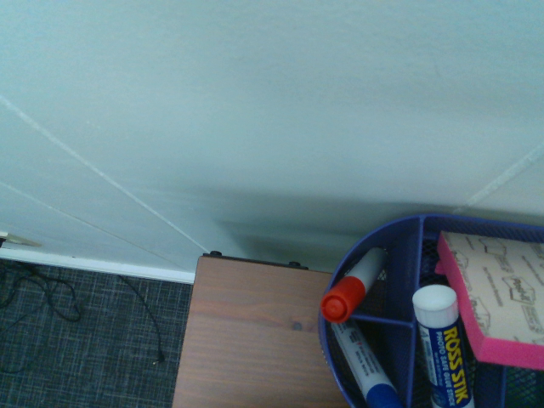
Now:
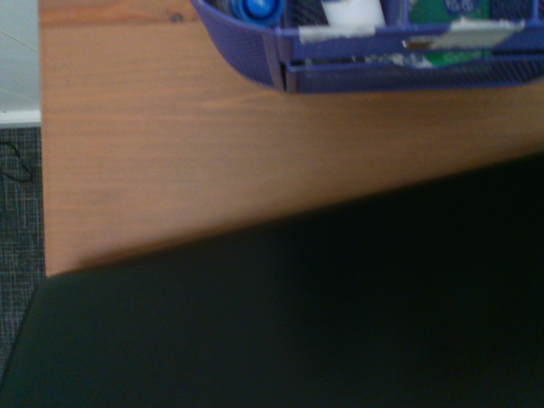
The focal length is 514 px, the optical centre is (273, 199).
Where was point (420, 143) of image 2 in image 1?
out of view
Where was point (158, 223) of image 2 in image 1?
out of view
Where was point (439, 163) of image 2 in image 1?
out of view
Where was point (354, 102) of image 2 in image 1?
out of view
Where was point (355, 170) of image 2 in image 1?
out of view
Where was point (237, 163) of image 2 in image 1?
out of view
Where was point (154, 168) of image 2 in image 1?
out of view
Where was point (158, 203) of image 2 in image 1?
out of view
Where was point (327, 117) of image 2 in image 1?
out of view
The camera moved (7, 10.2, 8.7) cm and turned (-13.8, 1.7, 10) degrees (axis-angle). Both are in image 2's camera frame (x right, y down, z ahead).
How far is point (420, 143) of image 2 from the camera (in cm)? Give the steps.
In image 1: out of view, so can't triangulate
Depth: about 29.5 cm
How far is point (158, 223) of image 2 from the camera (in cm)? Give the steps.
In image 1: out of view, so can't triangulate
Depth: about 30.5 cm
